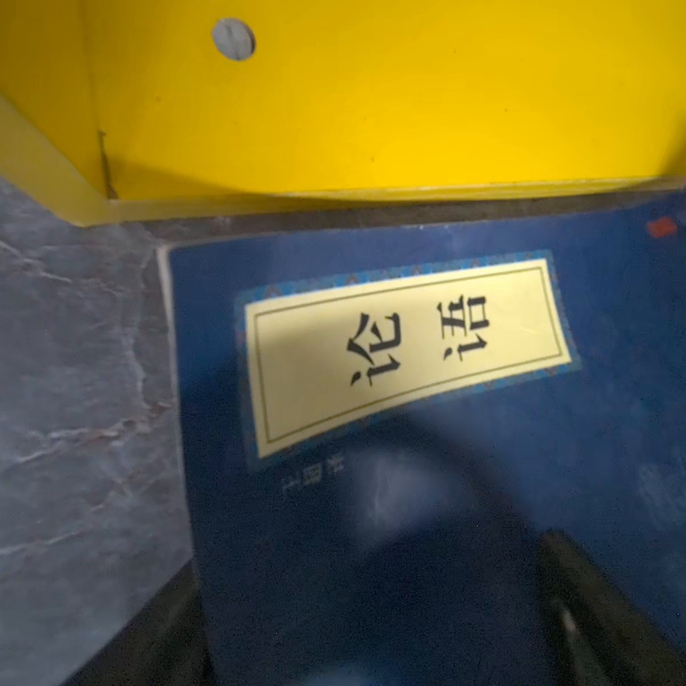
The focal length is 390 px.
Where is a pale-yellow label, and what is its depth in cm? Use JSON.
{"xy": [361, 349], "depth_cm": 9.1}
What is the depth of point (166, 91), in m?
0.090
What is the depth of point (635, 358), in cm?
11.5
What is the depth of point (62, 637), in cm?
8.8
